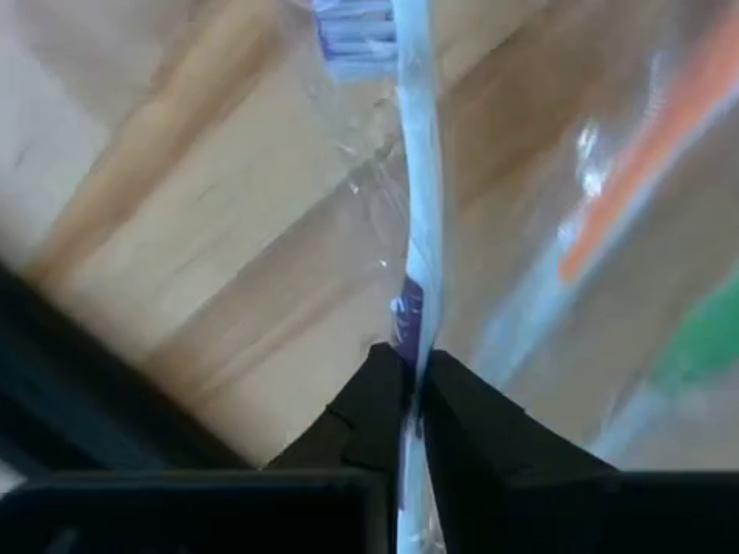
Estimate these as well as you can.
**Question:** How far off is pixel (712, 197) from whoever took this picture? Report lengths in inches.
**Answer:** 3.4 inches from the camera.

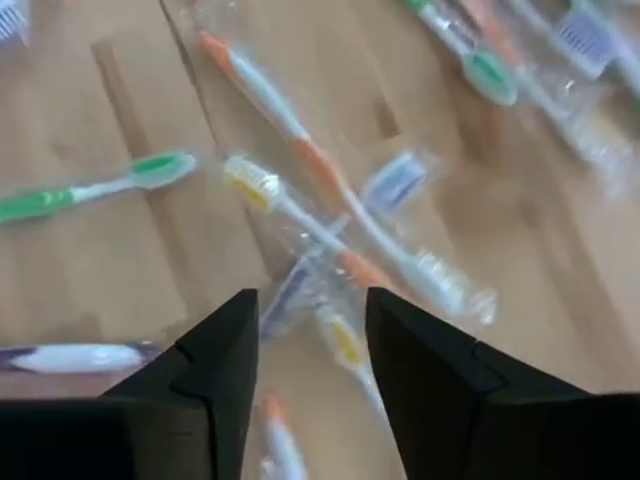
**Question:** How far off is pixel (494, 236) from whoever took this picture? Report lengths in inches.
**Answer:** 8.4 inches from the camera.

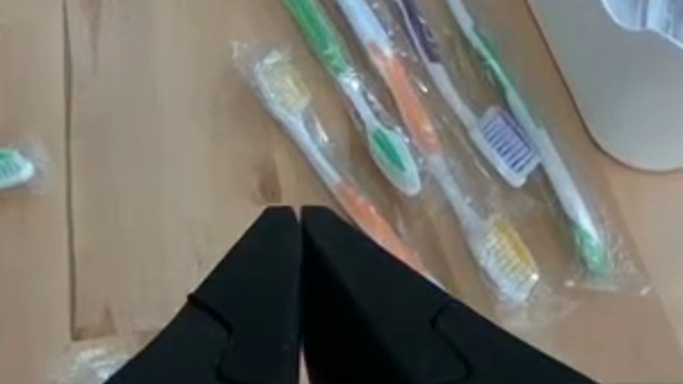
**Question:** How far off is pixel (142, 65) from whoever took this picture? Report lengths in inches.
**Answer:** 12.8 inches from the camera.

